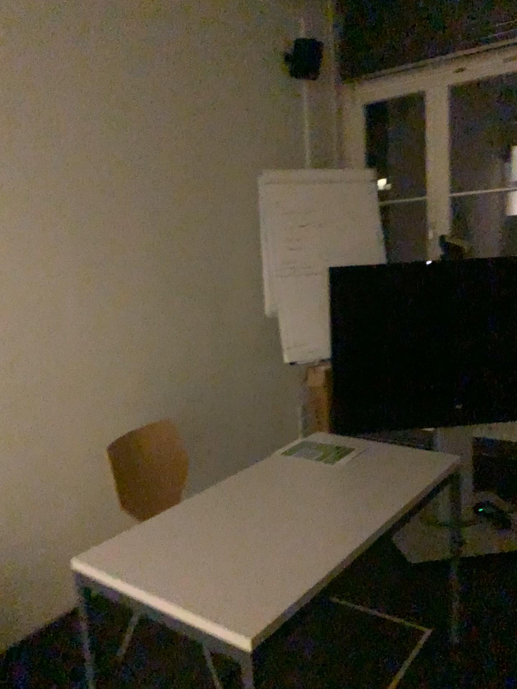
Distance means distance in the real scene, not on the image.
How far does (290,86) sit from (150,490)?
2.77 metres

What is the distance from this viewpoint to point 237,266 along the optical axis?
3.39 metres

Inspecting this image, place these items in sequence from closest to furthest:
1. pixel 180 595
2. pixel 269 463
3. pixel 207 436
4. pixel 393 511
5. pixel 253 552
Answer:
pixel 180 595, pixel 253 552, pixel 393 511, pixel 269 463, pixel 207 436

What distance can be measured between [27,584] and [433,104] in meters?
3.74

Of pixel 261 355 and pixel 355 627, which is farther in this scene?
pixel 261 355

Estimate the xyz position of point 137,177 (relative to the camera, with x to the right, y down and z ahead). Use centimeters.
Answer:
(-56, -75, 271)

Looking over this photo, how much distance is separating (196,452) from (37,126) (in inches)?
70.9

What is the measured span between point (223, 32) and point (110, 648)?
10.1ft

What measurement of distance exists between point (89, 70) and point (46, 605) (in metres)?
2.26

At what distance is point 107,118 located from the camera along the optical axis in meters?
2.56

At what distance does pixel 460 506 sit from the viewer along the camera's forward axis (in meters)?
3.02

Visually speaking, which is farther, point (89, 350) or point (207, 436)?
point (207, 436)

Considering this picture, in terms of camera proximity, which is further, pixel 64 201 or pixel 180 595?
pixel 64 201

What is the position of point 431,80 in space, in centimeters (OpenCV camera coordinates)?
(118, -175, 393)

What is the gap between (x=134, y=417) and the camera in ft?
9.06

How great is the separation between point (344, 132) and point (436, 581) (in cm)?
313

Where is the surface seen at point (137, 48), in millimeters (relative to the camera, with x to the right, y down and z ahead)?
(-558, -1341, 2680)

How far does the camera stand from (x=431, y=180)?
403cm

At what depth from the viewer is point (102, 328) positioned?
2.59m

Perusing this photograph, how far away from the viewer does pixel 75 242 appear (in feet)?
8.02

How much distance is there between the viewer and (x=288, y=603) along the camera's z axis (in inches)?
48.7

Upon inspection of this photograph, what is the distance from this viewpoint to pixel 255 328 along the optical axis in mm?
3557

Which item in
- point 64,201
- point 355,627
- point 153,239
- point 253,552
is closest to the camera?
point 253,552
